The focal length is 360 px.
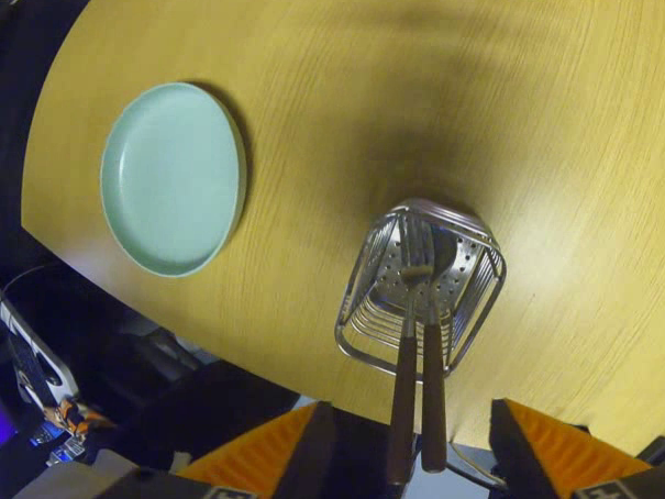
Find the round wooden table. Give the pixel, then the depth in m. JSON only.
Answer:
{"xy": [580, 191], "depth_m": 0.219}

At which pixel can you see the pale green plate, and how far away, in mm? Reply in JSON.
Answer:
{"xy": [172, 178], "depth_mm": 340}

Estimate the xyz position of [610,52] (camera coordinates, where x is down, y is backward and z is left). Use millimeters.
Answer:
(-190, -178, -202)

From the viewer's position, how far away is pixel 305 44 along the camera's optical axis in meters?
0.267

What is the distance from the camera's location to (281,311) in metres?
0.340

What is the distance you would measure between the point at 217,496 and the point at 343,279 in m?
0.247

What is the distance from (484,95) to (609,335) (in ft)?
0.833

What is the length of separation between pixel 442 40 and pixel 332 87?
0.322 ft

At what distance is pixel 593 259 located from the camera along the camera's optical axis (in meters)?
0.226

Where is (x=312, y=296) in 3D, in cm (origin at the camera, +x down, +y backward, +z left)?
(4.8, -32.2, 1.9)

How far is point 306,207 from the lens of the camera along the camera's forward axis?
30.2cm

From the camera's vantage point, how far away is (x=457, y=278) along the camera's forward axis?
0.260 m

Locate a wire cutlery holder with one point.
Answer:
(421, 288)

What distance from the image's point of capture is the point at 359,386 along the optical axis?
33.4 centimetres

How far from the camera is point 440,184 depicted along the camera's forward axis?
25.9cm

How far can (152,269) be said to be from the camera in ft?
1.191

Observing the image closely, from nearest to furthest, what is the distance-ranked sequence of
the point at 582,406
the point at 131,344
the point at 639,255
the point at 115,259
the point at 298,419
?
1. the point at 298,419
2. the point at 639,255
3. the point at 582,406
4. the point at 115,259
5. the point at 131,344

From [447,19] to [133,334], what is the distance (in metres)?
1.169

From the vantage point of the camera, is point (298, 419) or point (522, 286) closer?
point (298, 419)

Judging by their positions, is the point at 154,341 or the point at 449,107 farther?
the point at 154,341
